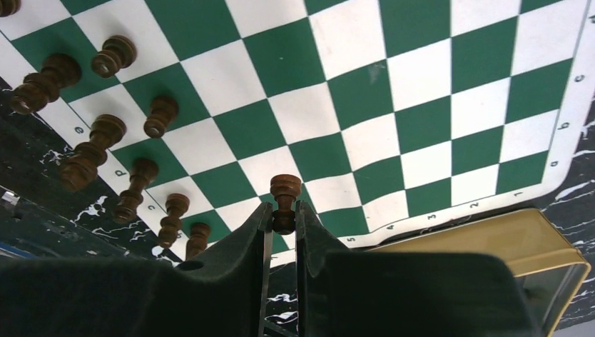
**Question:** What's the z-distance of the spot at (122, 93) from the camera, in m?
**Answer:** It's 0.179 m away.

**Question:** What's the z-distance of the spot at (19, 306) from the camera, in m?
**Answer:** It's 0.031 m away.

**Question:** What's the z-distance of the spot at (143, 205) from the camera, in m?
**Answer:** It's 0.235 m away.

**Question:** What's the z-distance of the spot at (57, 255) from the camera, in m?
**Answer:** It's 0.271 m away.

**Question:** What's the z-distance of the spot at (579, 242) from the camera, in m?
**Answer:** It's 0.318 m away.

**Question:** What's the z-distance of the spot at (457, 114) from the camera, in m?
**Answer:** It's 0.205 m away.

